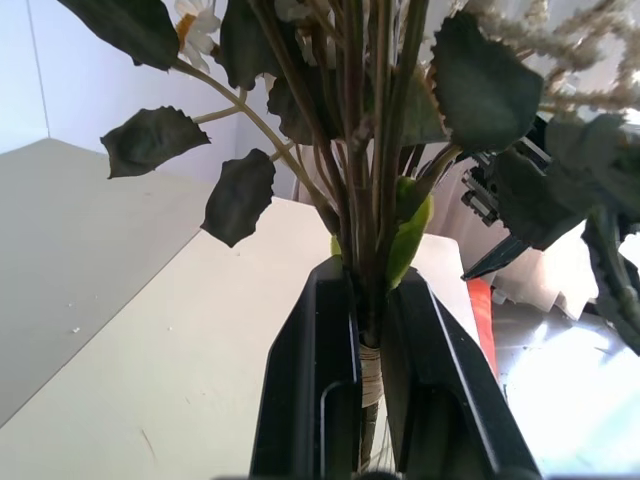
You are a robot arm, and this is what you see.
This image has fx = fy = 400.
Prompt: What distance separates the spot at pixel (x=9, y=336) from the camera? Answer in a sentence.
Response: Judging by eye, the spot at pixel (x=9, y=336) is 38.2 cm from the camera.

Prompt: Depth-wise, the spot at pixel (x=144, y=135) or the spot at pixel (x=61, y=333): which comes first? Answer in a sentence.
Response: Of the spot at pixel (x=144, y=135) and the spot at pixel (x=61, y=333), the one in front from the camera's view is the spot at pixel (x=144, y=135).

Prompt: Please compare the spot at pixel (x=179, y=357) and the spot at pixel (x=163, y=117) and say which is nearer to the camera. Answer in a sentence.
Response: Of the spot at pixel (x=179, y=357) and the spot at pixel (x=163, y=117), nearest the camera position is the spot at pixel (x=163, y=117).

